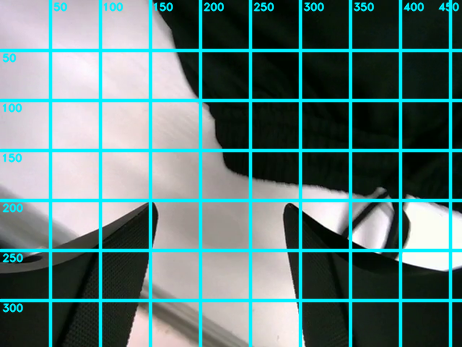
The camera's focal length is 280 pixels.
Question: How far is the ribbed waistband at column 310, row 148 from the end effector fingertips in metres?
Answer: 0.072 m

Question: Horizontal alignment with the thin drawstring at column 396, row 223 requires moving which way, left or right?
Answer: right

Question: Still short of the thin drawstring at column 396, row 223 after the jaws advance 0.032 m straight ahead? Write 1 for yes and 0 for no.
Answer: 0

